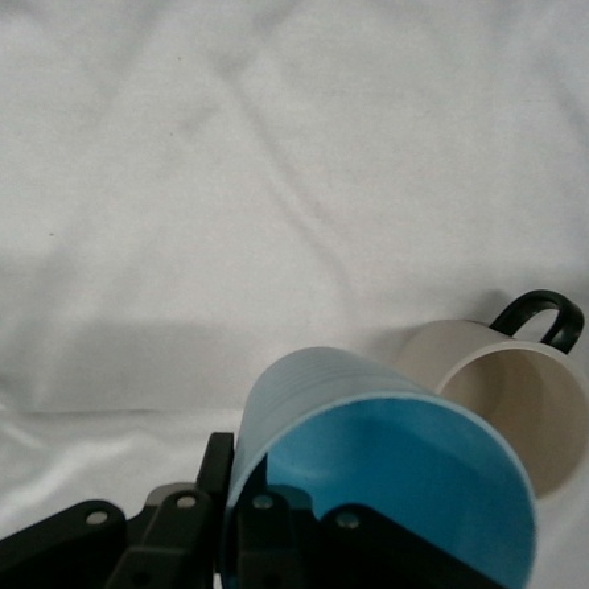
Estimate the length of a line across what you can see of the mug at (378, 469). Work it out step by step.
Real size ≈ 7.9 cm
Endpoints: (232, 471), (523, 469)
Size in pixels = √((523 − 232)² + (471 − 469)²) = 291 px
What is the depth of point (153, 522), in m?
0.11
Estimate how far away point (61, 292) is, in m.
0.34
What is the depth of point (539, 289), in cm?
31.2
